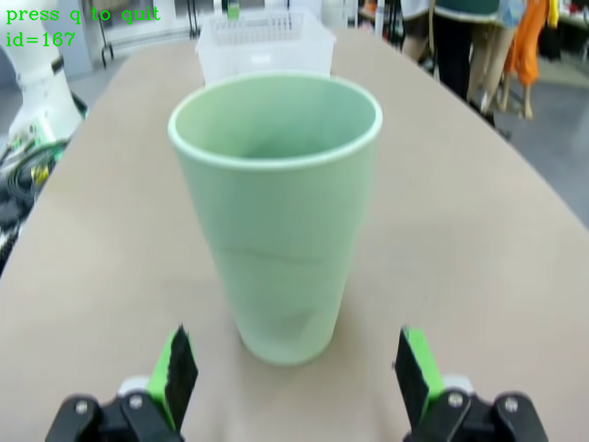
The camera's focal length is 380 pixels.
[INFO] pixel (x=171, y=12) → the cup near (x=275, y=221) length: 155.7 inches
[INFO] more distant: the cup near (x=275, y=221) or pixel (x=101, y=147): pixel (x=101, y=147)
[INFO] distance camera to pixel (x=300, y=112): 7.4 inches
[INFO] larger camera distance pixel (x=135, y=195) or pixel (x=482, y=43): pixel (x=482, y=43)
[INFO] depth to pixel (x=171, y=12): 128.3 inches
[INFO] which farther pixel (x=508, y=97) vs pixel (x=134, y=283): pixel (x=508, y=97)
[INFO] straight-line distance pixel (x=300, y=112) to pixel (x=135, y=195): 9.7 inches
